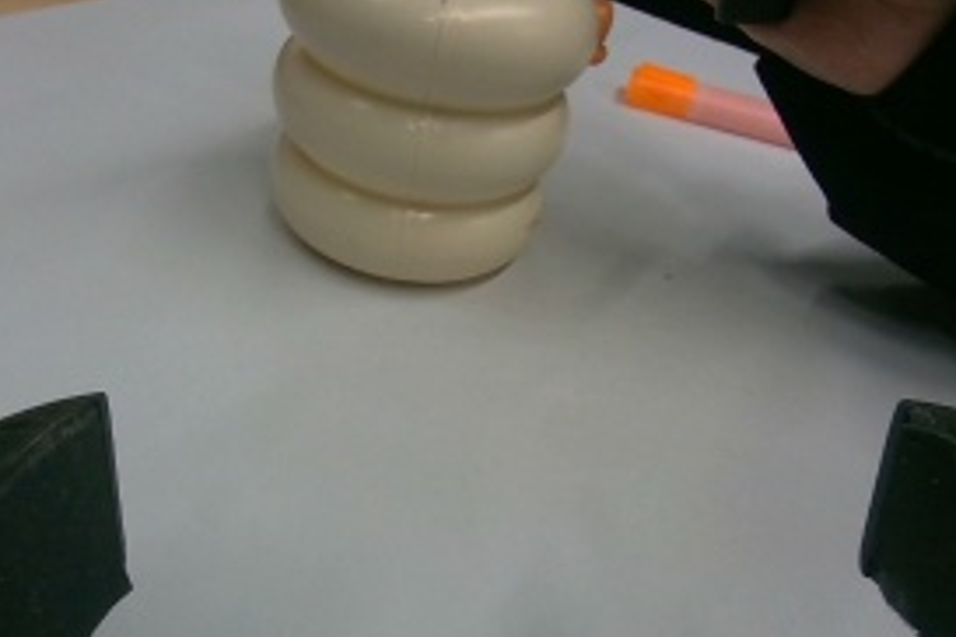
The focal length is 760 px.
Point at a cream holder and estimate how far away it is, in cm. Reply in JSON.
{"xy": [428, 68], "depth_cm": 21.4}
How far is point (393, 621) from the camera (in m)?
0.178
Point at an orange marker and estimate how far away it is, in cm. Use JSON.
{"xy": [663, 89], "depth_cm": 42.2}
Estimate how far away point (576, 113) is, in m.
0.410
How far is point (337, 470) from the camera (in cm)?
20.7
